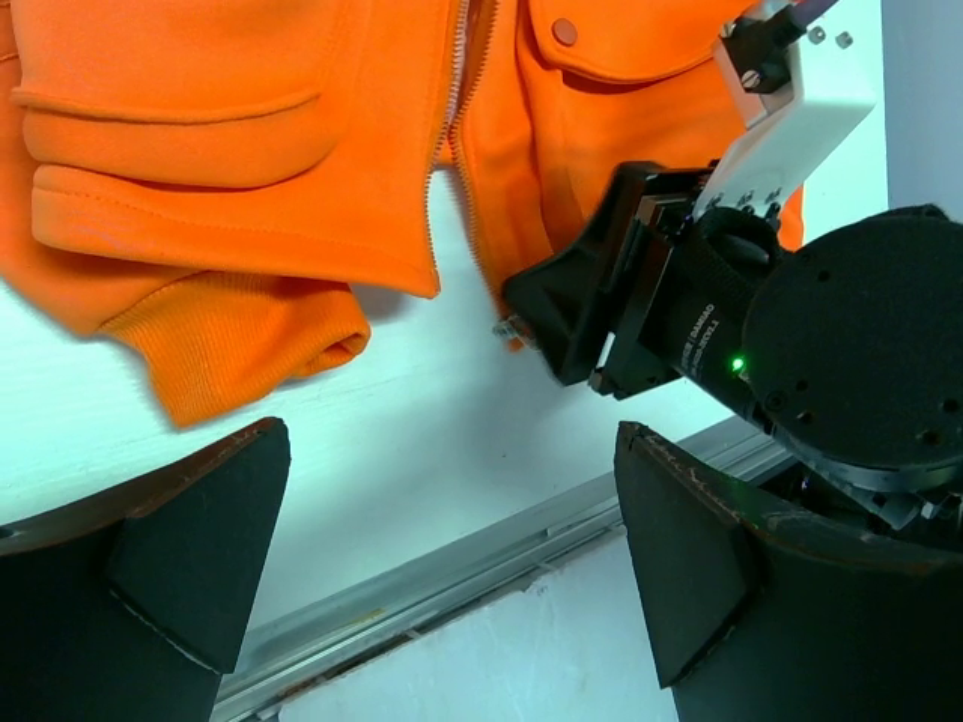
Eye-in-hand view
Question: From the camera, how far is the fabric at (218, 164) in centimetres?
Answer: 19

Question: For the next grasp on the fabric, shift left or shift right?
Answer: left

